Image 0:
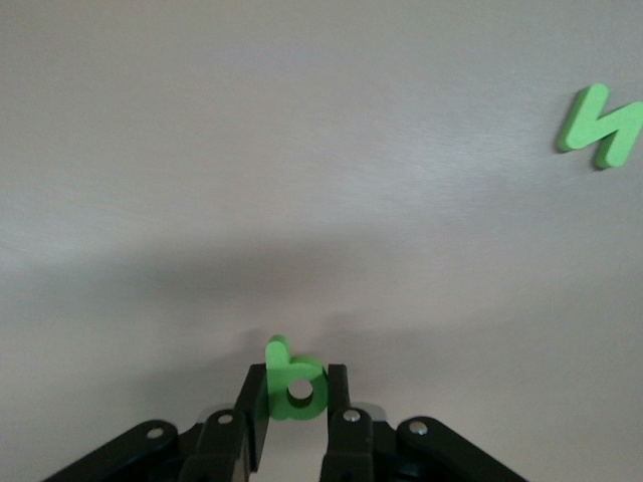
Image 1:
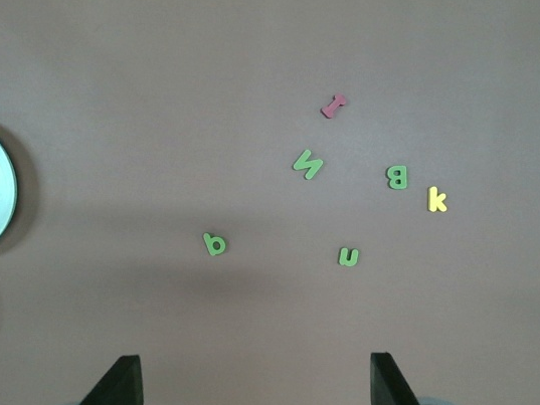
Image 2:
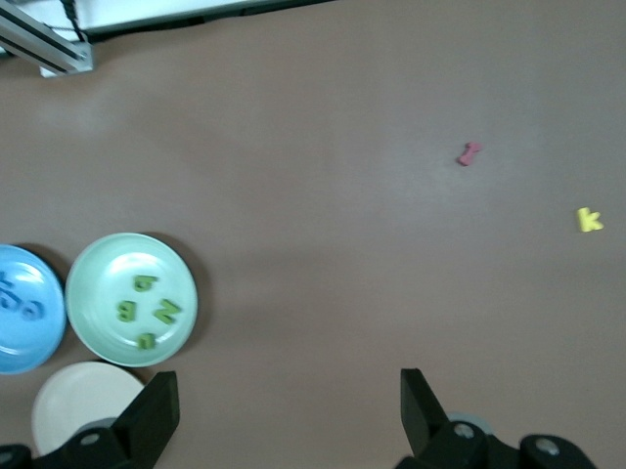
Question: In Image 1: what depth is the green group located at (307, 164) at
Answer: ~0.519 metres.

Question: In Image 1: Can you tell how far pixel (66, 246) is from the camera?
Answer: ~0.545 metres.

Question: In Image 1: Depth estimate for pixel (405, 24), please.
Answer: ~0.506 metres.

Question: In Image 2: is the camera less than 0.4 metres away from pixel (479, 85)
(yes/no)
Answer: No.

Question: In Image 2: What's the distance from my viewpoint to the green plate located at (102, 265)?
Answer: ~0.569 metres.

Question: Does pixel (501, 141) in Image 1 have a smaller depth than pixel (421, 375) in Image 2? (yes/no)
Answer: No.

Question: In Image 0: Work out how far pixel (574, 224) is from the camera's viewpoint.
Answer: ~0.188 metres.

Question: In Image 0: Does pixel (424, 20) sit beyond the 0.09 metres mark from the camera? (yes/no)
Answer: Yes.

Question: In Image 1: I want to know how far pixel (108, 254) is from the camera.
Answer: ~0.543 metres.

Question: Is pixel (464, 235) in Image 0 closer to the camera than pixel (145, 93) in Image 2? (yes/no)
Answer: Yes.

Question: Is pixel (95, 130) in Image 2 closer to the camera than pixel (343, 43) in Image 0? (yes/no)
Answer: No.

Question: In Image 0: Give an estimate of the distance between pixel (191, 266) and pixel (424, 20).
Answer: ~0.162 metres.

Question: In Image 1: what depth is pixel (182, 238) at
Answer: ~0.536 metres.

